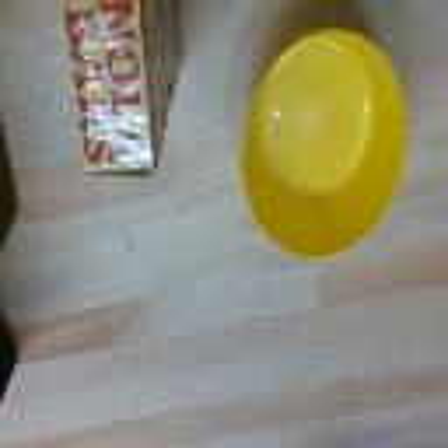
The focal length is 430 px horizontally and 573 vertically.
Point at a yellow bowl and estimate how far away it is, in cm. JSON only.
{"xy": [327, 138], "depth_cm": 32.0}
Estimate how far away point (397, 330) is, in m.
0.38
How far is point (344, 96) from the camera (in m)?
0.31
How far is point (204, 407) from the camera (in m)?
0.41
